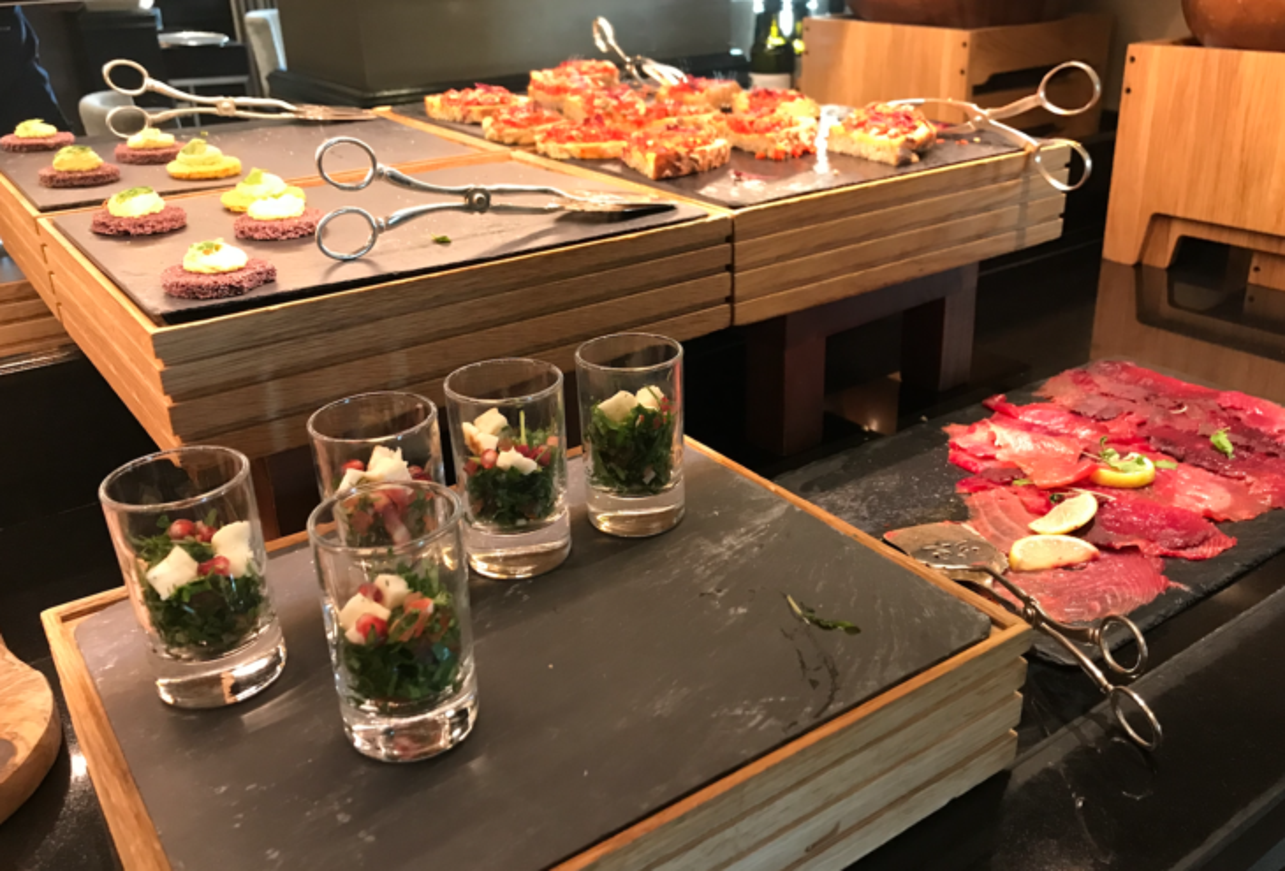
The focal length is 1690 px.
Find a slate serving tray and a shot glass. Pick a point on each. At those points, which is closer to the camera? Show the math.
Slate serving tray: at (351, 236), depth ≈ 96.8 cm
Shot glass: at (396, 618), depth ≈ 64.8 cm
Depths: 64.8 < 96.8
Answer: shot glass
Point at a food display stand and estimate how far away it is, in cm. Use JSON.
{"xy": [854, 257], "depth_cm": 109.7}
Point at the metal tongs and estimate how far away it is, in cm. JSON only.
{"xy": [465, 203], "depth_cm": 94.5}
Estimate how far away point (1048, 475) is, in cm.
104.4
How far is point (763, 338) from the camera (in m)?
1.127
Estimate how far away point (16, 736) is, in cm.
83.0
